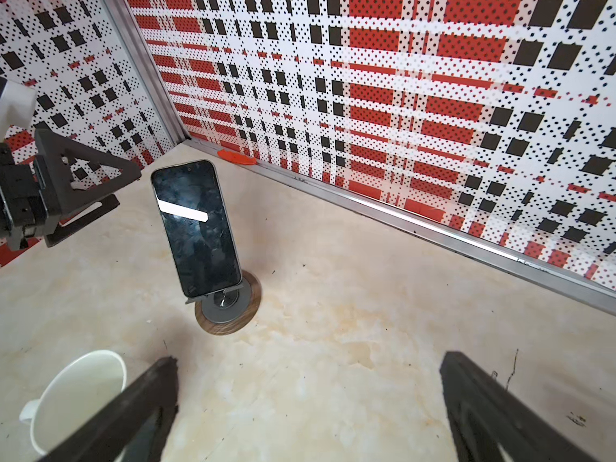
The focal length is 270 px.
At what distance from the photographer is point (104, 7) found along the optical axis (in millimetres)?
524

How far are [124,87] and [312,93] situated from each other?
1.485ft

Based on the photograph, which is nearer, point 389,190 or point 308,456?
point 308,456

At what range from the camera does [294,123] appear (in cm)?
52.5

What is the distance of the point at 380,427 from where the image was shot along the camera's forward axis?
29.2 centimetres

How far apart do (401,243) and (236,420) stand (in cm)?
31.4

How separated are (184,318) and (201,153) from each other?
39.8 centimetres

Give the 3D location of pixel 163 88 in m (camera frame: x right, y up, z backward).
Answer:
(-0.351, 0.323, -0.653)

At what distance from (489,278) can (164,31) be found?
27.82 inches

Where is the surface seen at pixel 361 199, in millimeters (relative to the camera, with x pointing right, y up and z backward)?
(104, 57, -528)

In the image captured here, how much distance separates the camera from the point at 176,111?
2.281 ft

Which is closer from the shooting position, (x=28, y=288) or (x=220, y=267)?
(x=220, y=267)

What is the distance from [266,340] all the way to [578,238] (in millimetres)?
444

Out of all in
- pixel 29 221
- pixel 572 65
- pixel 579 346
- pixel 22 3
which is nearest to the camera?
pixel 29 221

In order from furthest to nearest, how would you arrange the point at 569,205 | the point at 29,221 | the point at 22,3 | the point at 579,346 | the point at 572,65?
the point at 22,3 > the point at 569,205 > the point at 579,346 > the point at 572,65 > the point at 29,221

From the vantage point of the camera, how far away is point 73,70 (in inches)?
20.49

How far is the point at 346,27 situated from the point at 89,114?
55.7 cm

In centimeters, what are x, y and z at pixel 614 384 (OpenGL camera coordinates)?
(32.6, -15.2, -29.4)

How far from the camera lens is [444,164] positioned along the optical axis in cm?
41.6

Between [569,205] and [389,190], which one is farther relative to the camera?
[389,190]

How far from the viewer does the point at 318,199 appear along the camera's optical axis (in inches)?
20.36

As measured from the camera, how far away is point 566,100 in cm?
28.6

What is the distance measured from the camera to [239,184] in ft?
1.848
